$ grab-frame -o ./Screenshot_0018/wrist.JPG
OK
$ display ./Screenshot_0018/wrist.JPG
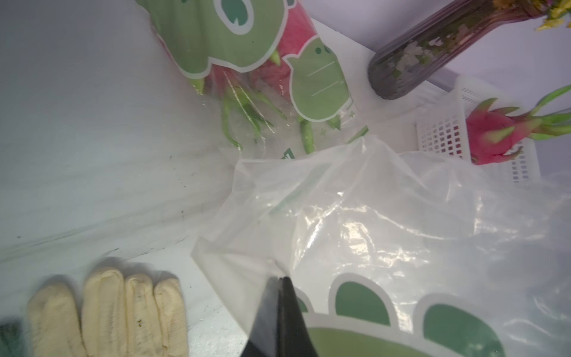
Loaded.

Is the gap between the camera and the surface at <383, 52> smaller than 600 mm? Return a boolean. true
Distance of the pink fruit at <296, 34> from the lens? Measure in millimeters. ~243 mm
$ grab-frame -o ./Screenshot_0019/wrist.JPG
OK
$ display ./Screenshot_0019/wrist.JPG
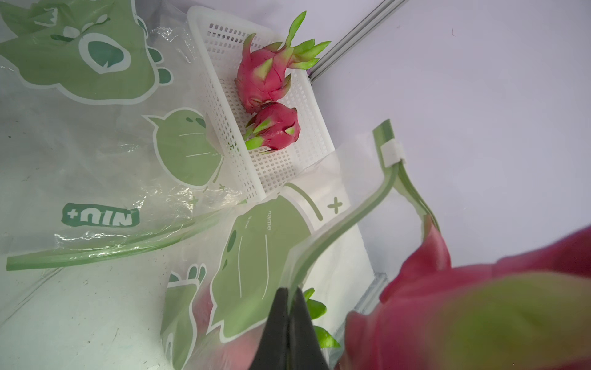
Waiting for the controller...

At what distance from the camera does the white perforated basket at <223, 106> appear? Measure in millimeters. ~312 mm
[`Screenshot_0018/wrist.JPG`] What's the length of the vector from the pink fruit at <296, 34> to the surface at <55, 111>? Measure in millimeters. ~291 mm
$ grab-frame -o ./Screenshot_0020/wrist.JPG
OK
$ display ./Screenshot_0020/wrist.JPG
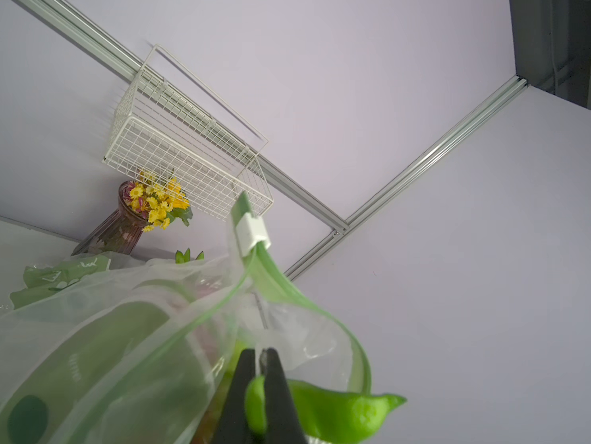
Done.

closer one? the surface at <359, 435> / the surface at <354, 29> the surface at <359, 435>
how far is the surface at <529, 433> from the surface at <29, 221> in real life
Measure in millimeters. ~1039 mm
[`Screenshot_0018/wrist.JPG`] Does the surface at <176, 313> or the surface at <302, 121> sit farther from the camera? the surface at <302, 121>
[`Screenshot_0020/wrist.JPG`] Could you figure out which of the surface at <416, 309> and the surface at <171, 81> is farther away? the surface at <416, 309>
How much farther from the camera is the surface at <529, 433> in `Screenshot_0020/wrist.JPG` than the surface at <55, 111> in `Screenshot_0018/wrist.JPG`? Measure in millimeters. 327 mm
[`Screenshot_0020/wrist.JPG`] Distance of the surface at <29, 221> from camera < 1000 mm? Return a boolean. true
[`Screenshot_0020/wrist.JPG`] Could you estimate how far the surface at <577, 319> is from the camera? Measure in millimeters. ~561 mm
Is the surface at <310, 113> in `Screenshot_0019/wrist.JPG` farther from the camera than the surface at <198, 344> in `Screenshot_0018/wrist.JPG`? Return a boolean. true
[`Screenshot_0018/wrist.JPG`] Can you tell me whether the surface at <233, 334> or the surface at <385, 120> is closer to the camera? the surface at <233, 334>
